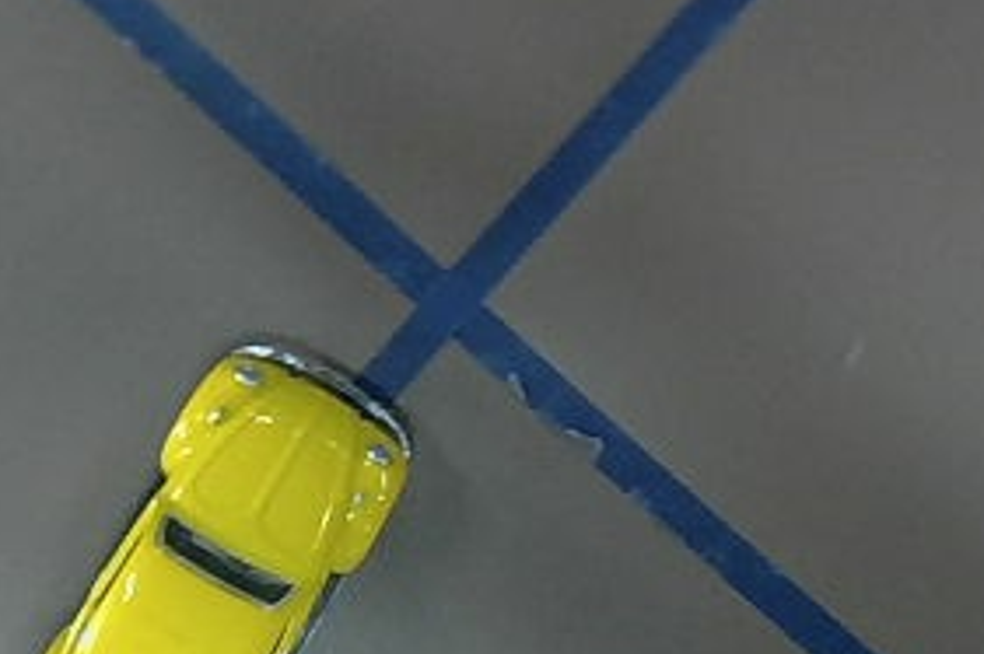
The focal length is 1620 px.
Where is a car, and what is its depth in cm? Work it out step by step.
Position in the image: (288, 459)
Edge pixels: (118, 550), (297, 652)
Span in pixels = √((297 − 118)² + (652 − 550)²) = 206 px
True span ≈ 4.0 cm
Depth = focal length × true span / span in pixels = 1620 × 4.0 / 206 = 31.5 cm
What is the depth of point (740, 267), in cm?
34.0
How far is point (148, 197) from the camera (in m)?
0.329
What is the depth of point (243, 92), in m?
0.326
